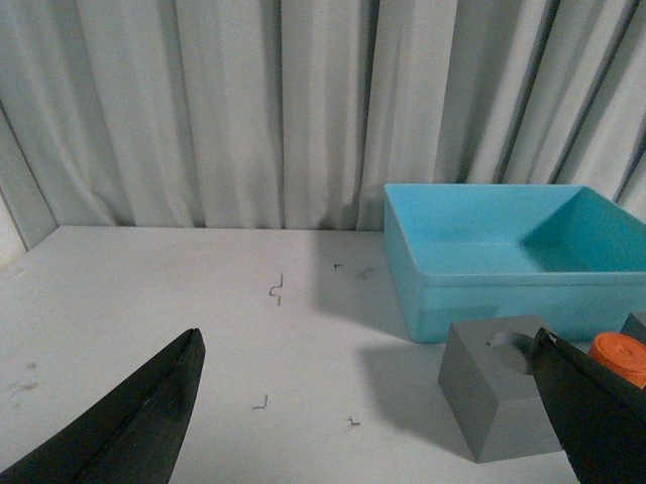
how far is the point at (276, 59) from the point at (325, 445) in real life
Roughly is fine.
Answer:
458mm
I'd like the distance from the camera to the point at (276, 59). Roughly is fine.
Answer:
525mm
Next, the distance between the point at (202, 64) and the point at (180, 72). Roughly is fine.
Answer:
43mm
